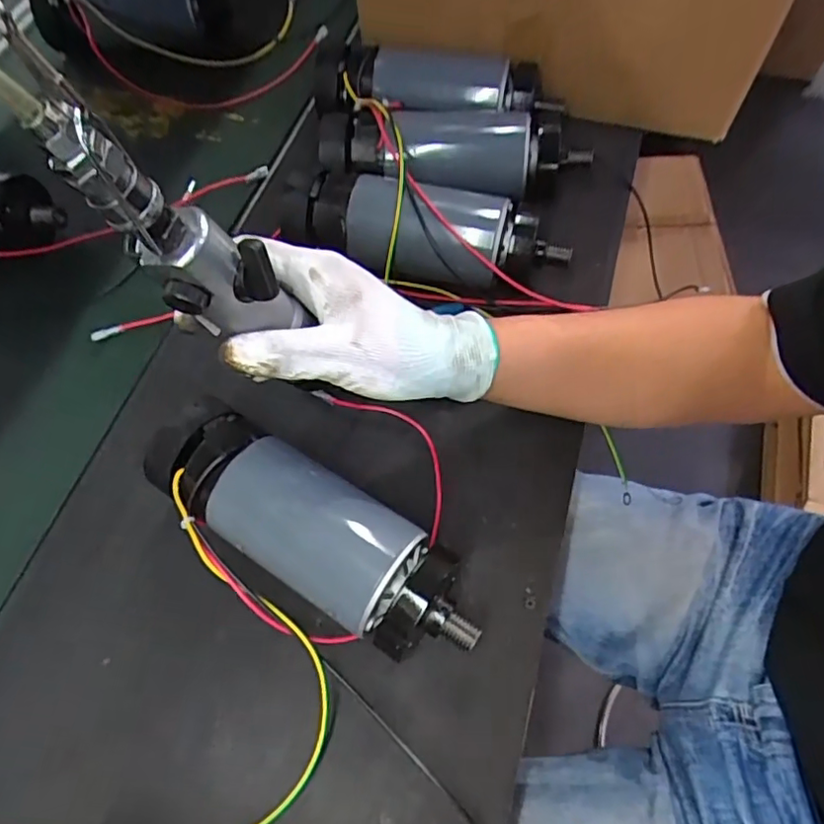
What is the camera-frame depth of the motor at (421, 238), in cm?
48.4
